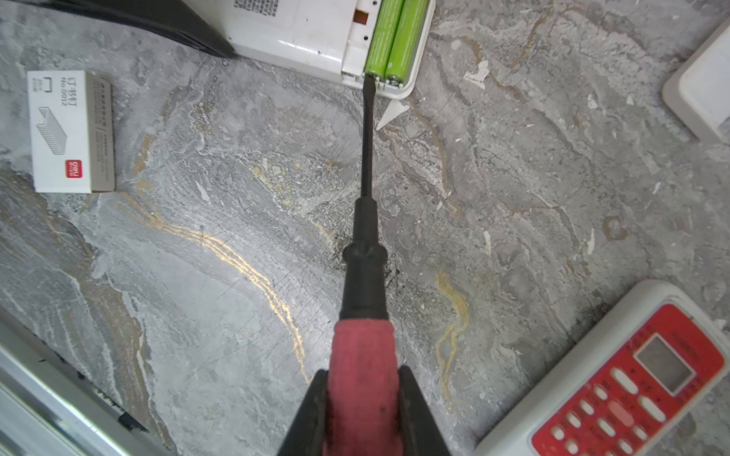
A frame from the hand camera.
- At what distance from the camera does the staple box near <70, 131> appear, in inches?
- 5.4 in
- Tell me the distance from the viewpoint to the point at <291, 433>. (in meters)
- 0.069 m
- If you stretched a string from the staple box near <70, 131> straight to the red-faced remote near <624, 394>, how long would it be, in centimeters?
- 30.1 cm
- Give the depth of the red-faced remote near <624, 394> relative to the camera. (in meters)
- 0.142 m
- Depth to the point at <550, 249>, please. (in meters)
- 0.154 m
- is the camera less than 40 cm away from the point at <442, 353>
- yes
